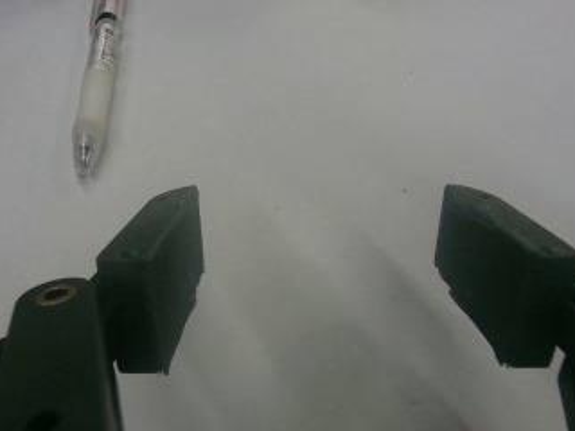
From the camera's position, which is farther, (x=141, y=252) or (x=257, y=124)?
(x=257, y=124)

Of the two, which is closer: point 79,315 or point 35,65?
point 79,315

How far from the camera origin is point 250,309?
0.387 feet

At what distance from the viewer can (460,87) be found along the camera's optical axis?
166 mm

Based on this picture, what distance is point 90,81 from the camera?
162 millimetres

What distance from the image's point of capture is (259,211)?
0.447ft

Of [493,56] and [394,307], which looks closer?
[394,307]

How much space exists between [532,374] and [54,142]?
184mm

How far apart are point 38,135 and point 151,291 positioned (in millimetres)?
128

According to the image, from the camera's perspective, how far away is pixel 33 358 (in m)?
0.054

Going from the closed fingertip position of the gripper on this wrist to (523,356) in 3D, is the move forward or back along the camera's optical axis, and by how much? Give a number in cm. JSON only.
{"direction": "back", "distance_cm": 3.9}

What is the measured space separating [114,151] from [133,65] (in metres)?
0.053

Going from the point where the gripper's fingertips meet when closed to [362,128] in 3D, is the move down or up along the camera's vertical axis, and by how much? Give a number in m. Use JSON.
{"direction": "up", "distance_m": 0.041}

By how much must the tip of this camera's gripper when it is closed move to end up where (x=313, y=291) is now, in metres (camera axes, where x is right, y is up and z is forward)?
(-0.002, -0.017, 0.008)

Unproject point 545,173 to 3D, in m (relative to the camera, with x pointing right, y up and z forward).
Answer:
(0.094, 0.015, 0.140)

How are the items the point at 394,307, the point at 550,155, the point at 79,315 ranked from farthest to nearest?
the point at 550,155
the point at 394,307
the point at 79,315

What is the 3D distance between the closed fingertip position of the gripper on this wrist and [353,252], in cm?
1.9

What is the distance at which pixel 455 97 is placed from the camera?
163 mm

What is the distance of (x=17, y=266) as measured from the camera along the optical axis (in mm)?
129

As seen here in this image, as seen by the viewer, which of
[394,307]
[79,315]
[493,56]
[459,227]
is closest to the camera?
[79,315]

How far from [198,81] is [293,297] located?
108 mm

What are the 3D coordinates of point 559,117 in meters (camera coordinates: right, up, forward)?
(0.109, 0.039, 0.154)

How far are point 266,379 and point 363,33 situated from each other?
0.526ft

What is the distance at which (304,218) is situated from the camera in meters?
0.134

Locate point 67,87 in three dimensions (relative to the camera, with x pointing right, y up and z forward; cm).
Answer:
(-9.9, 5.8, 17.5)

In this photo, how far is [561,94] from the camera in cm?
16.1

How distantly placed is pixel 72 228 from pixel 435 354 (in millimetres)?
124
